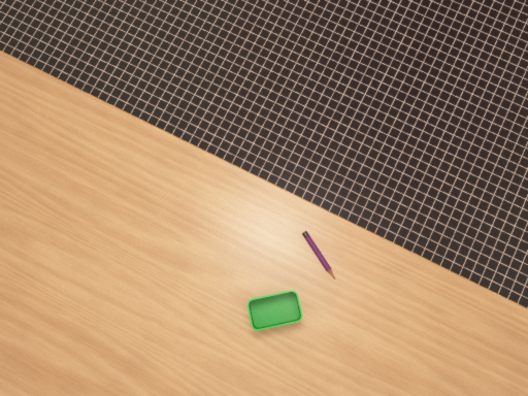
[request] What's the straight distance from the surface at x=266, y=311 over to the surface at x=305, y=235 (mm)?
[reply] 135
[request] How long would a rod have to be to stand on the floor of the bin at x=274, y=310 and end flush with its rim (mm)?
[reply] 41
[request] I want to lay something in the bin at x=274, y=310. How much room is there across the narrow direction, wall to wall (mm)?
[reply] 43
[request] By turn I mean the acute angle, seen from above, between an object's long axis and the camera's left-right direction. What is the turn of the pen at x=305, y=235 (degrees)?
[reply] 58
